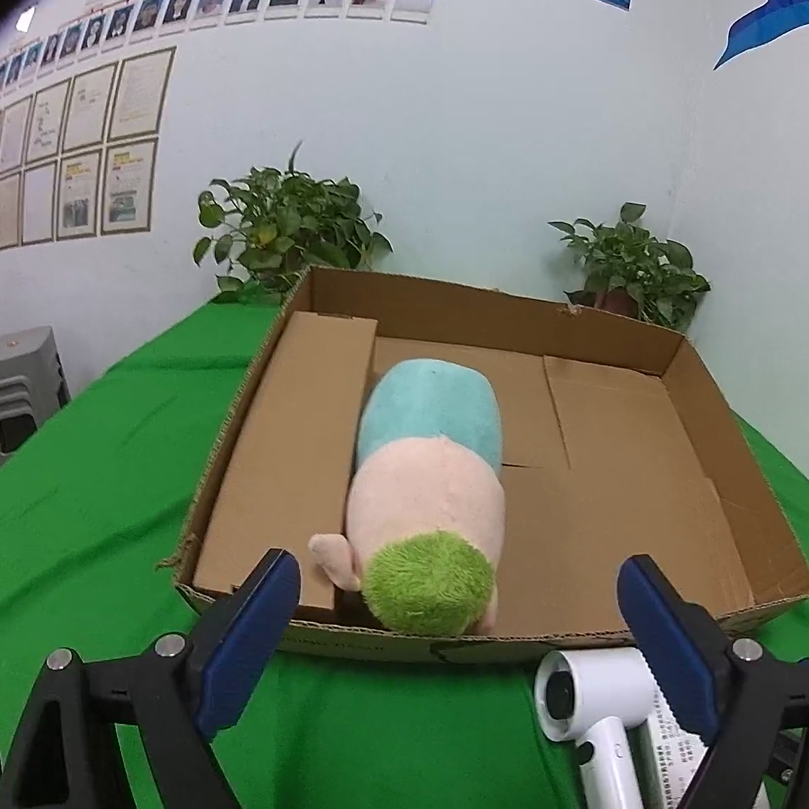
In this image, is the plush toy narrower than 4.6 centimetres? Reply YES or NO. NO.
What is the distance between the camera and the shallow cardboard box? 41.9 centimetres.
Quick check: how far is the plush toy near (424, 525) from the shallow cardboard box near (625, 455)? 28.1 centimetres.
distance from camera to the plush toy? 21.0 centimetres.
